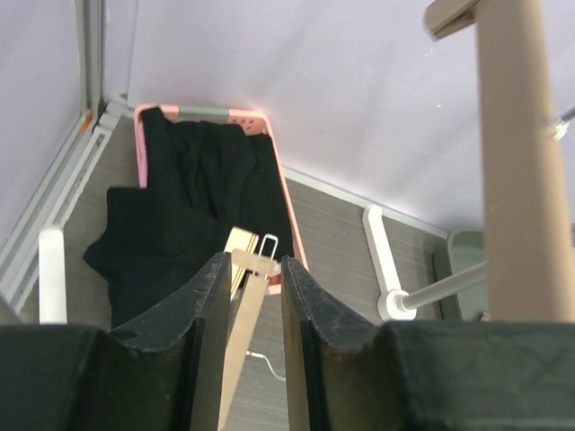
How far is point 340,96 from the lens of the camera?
0.584m

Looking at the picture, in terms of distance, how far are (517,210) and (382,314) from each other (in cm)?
52.6

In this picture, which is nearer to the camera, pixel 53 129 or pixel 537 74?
pixel 537 74

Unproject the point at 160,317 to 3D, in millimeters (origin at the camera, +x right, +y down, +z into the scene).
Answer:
(-28, 22, 82)

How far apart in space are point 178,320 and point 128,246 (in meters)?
0.399

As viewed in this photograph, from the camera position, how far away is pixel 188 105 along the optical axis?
25.04 inches

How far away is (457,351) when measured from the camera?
0.035 m

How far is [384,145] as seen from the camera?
2.145 ft

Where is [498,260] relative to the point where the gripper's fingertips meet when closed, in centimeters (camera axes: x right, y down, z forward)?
(9.6, -0.1, 0.9)

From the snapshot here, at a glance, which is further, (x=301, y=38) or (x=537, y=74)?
(x=301, y=38)

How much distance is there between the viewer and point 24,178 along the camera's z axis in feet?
1.619

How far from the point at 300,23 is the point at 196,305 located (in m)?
0.487

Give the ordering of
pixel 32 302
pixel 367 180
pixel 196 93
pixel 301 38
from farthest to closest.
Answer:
1. pixel 367 180
2. pixel 196 93
3. pixel 301 38
4. pixel 32 302

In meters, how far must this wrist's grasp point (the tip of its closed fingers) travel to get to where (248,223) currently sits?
0.387

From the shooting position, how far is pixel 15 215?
501 mm

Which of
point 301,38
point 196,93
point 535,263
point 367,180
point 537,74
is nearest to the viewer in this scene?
point 535,263

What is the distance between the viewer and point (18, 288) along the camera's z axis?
45.7 centimetres

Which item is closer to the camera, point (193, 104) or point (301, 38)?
point (301, 38)

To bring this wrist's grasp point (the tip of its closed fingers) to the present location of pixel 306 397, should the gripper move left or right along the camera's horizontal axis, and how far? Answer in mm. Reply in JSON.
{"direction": "right", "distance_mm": 17}

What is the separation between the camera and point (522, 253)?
0.150 metres

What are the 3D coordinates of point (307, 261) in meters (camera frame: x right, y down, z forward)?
(0.032, 0.076, 0.646)

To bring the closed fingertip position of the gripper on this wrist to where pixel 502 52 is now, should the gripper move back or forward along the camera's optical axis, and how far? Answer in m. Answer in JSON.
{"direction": "forward", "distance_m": 0.034}

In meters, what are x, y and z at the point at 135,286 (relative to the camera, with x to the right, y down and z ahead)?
(-0.169, 0.079, 0.417)

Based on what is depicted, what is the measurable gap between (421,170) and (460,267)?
0.220 metres

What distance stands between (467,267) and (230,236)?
1.725 ft

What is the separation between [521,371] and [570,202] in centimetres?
82.8

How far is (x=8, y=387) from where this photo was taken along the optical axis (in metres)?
0.030
